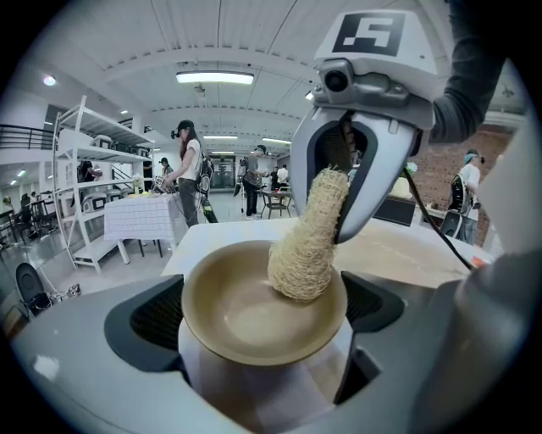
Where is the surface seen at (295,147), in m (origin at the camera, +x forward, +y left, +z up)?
(0.121, -0.028, 0.068)

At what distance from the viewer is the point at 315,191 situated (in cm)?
9.1

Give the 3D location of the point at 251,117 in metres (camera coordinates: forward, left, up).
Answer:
(3.168, 0.455, 2.800)

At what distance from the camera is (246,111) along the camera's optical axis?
2.971 meters

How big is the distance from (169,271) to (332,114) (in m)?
0.280

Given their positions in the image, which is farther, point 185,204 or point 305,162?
point 185,204

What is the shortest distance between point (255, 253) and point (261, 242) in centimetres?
1.3

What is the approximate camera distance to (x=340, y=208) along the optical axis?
0.300 ft

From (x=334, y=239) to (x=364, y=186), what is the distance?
48mm

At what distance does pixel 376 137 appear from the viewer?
0.081 m

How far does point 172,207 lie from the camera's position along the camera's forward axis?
1135mm

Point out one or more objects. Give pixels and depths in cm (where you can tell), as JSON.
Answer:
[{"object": "tan bowl", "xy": [229, 318]}, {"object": "loofah scrubber", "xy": [309, 238], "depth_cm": 9.4}, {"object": "ceiling strip light", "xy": [216, 79]}]

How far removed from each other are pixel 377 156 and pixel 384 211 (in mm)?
481

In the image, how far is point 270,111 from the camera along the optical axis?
120.20 inches

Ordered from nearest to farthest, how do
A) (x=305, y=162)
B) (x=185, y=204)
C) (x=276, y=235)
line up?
(x=305, y=162) → (x=276, y=235) → (x=185, y=204)

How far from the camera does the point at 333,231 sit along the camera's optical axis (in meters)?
0.091

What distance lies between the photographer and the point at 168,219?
1050 millimetres

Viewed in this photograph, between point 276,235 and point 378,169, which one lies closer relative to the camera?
point 378,169
